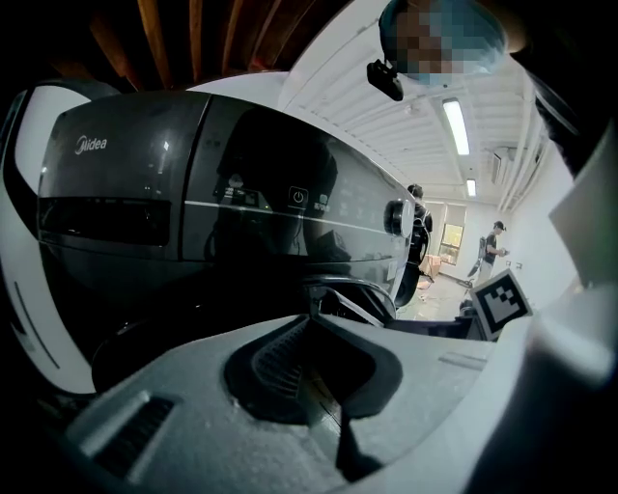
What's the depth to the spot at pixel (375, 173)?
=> 0.16 metres
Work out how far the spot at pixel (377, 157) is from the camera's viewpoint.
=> 3.24 metres
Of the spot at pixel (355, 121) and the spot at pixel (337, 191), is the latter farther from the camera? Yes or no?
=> no
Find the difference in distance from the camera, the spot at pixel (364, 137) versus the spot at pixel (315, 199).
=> 2.40 metres
